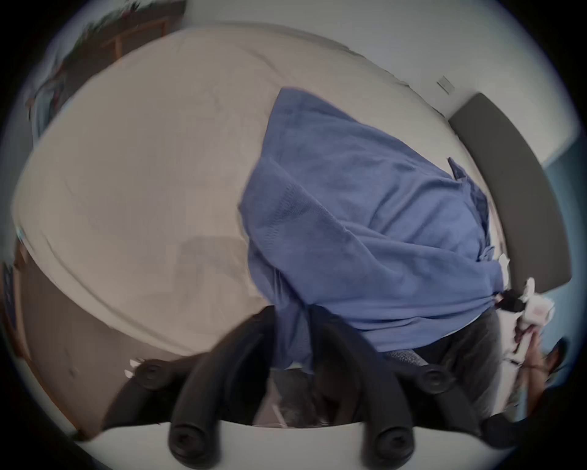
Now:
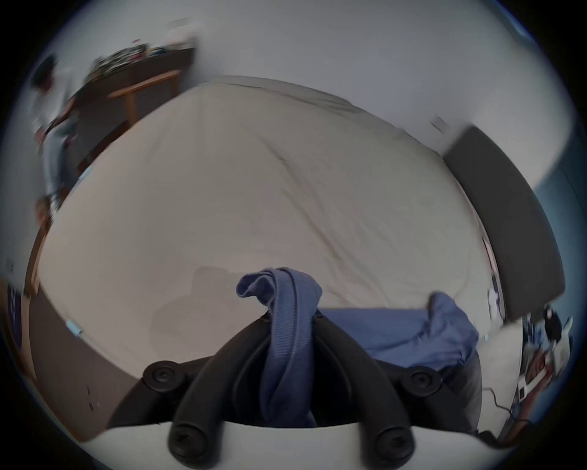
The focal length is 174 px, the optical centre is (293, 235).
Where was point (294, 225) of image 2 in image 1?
[262, 87]
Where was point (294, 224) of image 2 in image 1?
[261, 86]
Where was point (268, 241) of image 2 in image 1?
[223, 94]
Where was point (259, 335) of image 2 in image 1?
on the gripper
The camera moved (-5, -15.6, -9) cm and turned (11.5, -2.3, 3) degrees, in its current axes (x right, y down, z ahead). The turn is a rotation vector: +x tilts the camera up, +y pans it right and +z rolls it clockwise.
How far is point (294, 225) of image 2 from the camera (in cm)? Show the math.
Same point in image 1: (262, 87)
Lens distortion: too large to triangulate
Estimated depth ≈ 32.7 cm
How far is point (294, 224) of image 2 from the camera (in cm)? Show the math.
Same point in image 1: (261, 86)
Lens distortion: too large to triangulate
Estimated depth ≈ 32.8 cm
